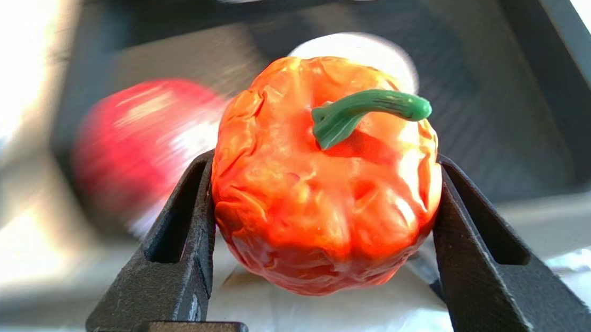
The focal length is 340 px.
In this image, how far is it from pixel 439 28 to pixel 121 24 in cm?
31.5

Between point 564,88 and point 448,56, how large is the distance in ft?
0.329

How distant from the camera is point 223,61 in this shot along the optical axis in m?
0.326

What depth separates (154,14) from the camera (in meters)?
0.347

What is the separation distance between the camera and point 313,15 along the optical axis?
344mm

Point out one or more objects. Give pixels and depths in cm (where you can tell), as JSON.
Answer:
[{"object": "orange pepper", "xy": [324, 202]}, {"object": "tray", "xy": [564, 112], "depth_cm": 29.1}]

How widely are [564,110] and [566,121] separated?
0.035 ft

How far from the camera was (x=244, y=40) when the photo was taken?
33.5 cm

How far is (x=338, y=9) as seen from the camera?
345mm

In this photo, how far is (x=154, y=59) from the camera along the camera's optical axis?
0.327 meters

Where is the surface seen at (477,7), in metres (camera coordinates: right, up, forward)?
(0.183, 0.159, 0.342)

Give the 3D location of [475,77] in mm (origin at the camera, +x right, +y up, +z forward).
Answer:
(164, 80, 310)

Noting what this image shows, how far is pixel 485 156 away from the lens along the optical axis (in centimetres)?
27.9

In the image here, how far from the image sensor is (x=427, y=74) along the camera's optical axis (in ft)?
1.023

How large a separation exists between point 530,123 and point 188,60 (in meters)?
0.315
